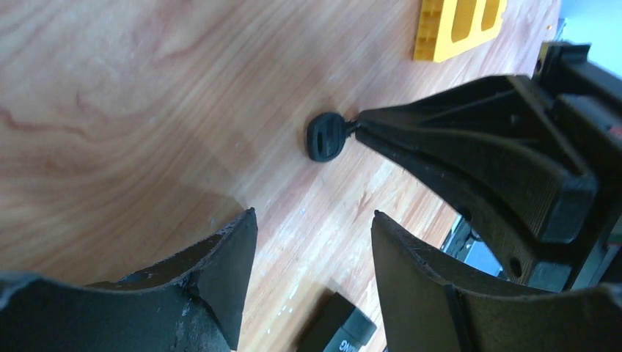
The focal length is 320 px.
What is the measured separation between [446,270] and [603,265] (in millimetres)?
61

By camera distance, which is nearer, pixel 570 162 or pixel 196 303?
pixel 196 303

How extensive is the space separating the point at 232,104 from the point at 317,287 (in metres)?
0.139

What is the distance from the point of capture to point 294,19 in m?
0.139

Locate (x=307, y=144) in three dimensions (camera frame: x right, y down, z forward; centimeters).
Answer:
(-0.5, -1.8, 16.6)

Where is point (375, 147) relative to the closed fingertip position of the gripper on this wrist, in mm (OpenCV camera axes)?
(35, -35, 29)

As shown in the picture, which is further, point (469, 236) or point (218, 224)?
point (469, 236)

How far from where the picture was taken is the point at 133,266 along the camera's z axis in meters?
0.118

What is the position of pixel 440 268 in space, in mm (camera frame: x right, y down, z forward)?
(33, 23, 83)

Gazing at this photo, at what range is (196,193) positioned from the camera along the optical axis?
0.129 m

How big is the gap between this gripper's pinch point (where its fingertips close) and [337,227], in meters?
0.065

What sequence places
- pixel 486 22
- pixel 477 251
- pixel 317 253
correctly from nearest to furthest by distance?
pixel 317 253, pixel 486 22, pixel 477 251

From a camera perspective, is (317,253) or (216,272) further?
(317,253)

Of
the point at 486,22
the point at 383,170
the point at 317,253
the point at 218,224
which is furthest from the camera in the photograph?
the point at 486,22

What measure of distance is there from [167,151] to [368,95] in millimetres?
125

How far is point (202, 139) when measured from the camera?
0.406 ft

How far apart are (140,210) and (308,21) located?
4.24 inches

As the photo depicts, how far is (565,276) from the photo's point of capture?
0.104 m

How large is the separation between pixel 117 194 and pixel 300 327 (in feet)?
0.502

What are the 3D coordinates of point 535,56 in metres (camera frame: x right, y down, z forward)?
(0.332, -0.186, 0.474)

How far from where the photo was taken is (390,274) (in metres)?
0.109

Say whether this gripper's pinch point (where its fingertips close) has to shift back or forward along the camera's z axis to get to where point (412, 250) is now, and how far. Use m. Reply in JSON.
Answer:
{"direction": "back", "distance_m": 0.053}

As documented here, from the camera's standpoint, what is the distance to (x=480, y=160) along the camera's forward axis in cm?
12.5

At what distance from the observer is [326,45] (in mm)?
158

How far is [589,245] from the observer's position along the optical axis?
9.5cm

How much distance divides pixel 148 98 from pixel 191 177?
1.31 inches

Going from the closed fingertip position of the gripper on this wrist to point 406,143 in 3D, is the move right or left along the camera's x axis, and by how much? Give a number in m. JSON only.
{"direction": "right", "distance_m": 0.046}
